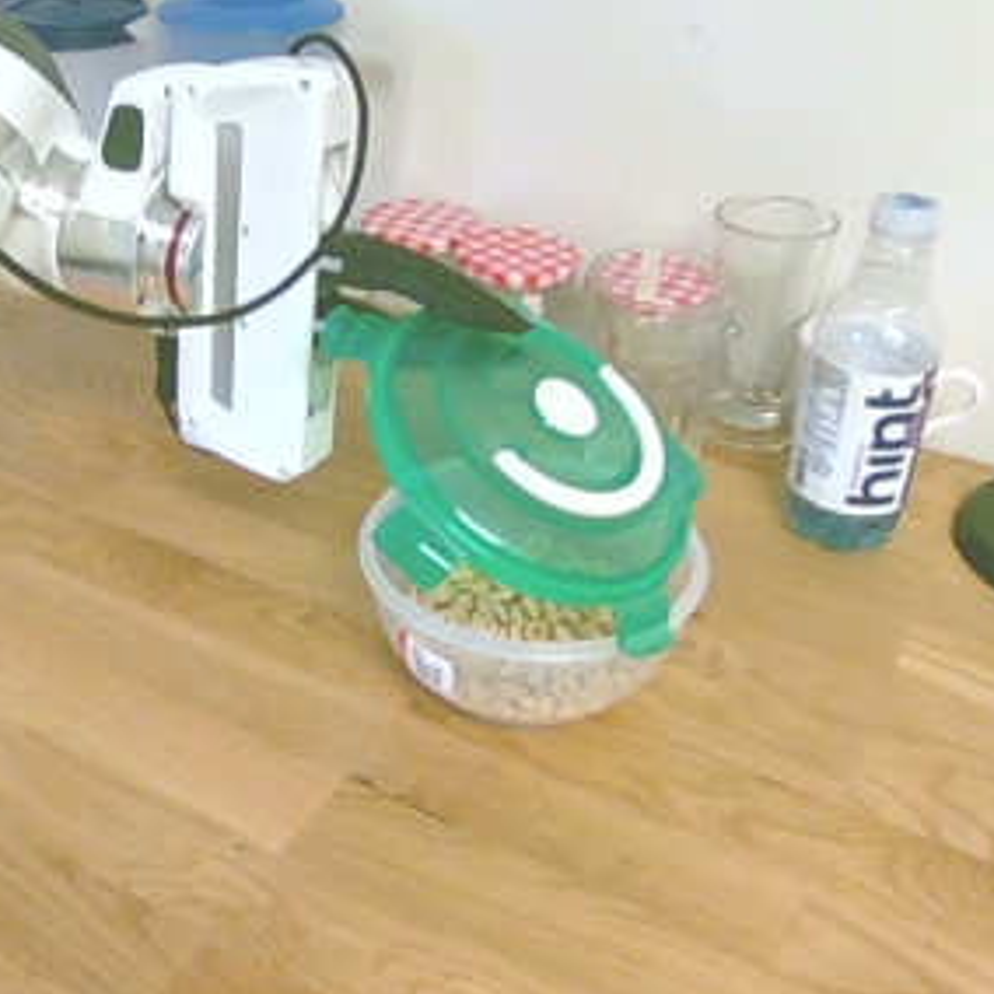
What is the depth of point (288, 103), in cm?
59.7
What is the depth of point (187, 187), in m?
0.632
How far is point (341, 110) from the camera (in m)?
0.615
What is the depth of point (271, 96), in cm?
59.9
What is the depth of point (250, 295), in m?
0.645
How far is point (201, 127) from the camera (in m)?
0.622
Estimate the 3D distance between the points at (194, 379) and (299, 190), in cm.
12.0
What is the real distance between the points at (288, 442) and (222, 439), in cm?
3.8
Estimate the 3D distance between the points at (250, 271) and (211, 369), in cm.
6.1
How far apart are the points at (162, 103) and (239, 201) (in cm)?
5.6
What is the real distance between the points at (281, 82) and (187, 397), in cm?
17.1
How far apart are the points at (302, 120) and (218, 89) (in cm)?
4.1
